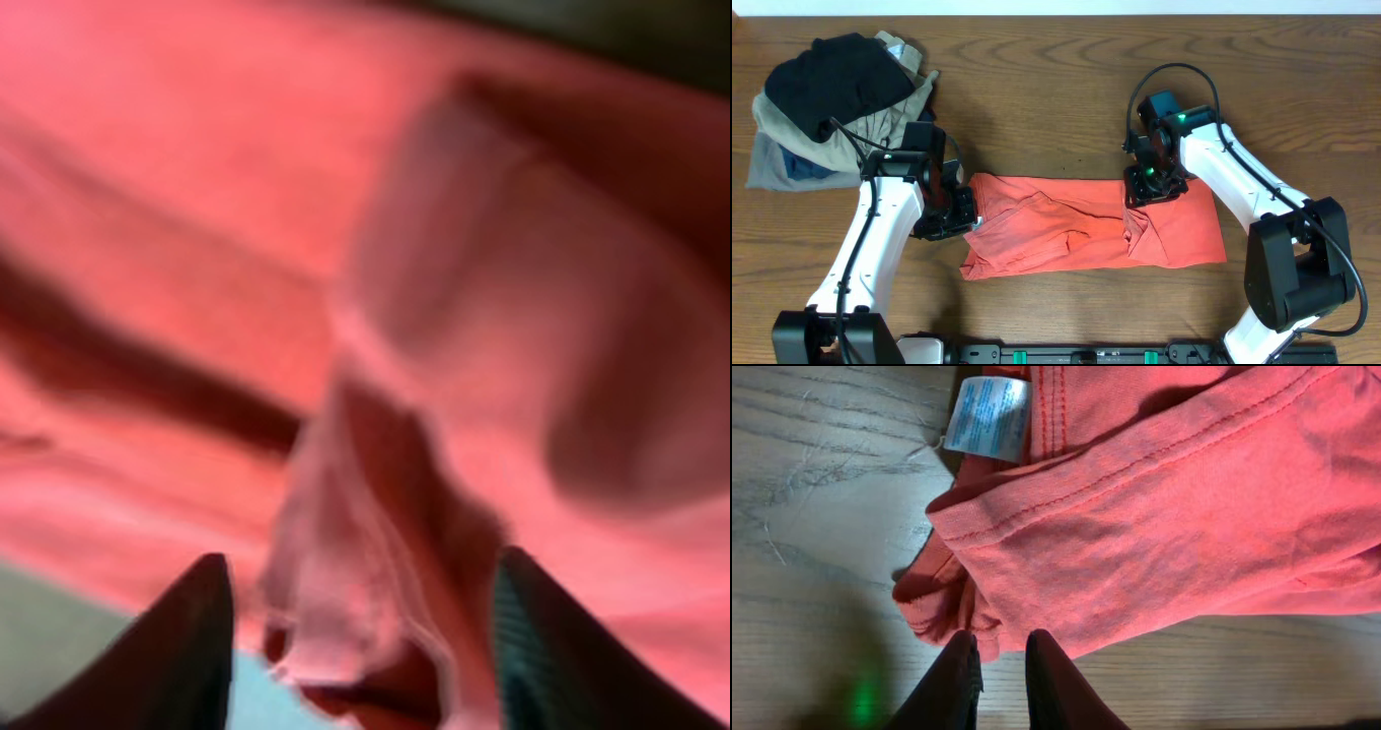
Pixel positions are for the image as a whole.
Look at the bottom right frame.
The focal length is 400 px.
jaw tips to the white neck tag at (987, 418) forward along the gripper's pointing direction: 3 inches
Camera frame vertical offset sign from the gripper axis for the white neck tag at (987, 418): up
